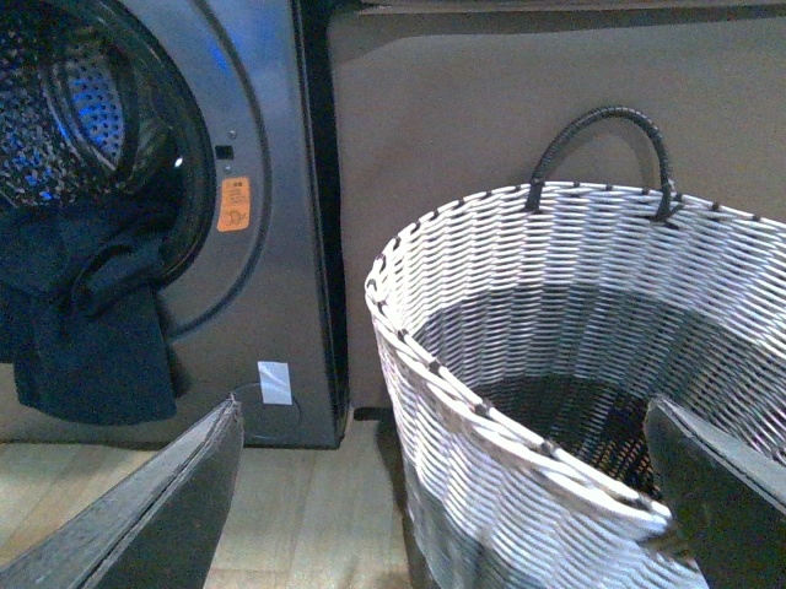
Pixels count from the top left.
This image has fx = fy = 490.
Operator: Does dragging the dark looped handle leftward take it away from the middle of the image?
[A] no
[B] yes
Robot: [A] no
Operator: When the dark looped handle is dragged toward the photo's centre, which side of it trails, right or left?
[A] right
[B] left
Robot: [A] right
